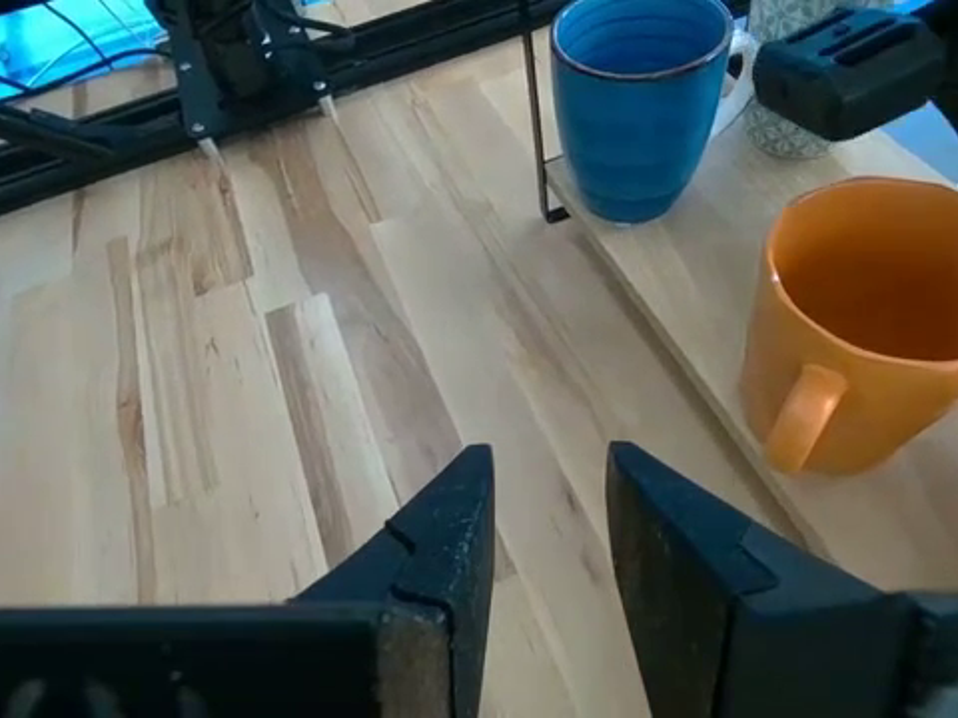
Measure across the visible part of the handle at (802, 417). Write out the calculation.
Actual size: about 3.7 cm
Edge pixels: (775, 467), (829, 370)
Apparent size = sqrt((829 - 775)^2 + (467 - 370)^2) = 111 px
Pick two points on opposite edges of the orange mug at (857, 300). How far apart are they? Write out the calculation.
Actual size: about 8.8 cm
Edge pixels: (784, 211), (946, 409)
Apparent size = sqrt((946 - 784)^2 + (409 - 211)^2) = 256 px
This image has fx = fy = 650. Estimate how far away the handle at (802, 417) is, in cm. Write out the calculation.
Distance from the camera = focal length * actual size / apparent size = 650 * 3.7 / 111 = 21.7 cm
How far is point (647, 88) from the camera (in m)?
0.292
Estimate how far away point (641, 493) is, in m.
0.085
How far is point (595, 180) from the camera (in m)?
0.352
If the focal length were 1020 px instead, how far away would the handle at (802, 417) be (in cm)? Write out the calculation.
Distance from the camera = focal length * actual size / apparent size = 1020 * 3.7 / 111 = 34.0 cm
